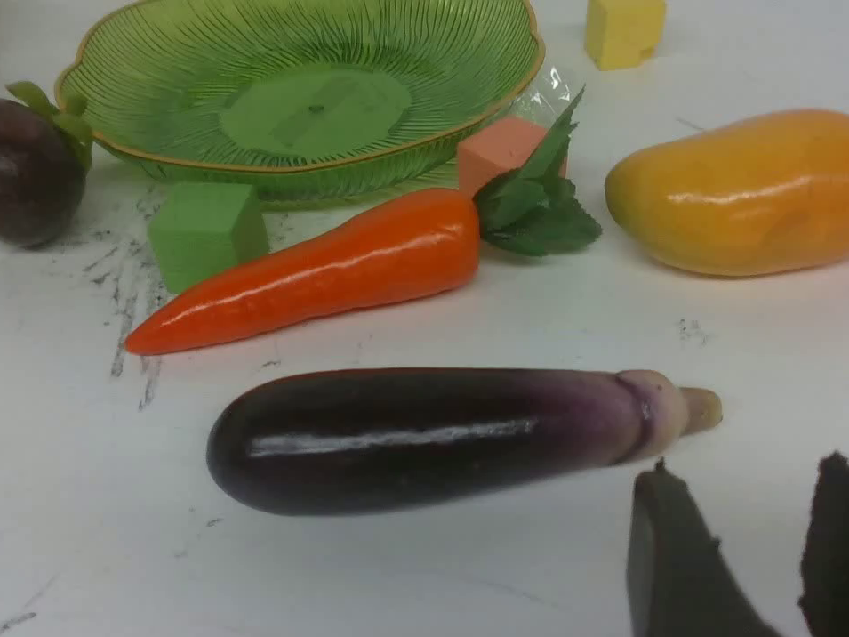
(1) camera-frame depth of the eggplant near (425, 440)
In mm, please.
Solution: That's 237 mm.
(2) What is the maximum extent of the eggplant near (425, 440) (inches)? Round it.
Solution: 7 in or so.
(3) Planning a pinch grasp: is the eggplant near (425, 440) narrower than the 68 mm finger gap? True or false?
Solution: True.
